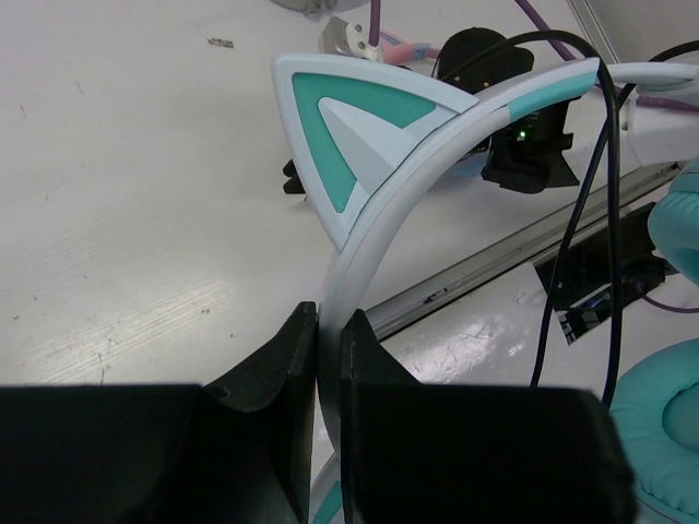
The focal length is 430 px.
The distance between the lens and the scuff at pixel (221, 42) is 537 mm.
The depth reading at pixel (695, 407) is 155 mm.
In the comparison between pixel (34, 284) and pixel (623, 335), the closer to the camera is pixel (34, 284).
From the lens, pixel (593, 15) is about 716 mm away.
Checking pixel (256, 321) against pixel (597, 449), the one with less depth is pixel (597, 449).
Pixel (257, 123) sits 533 mm from the camera.
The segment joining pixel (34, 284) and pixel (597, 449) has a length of 545 mm.
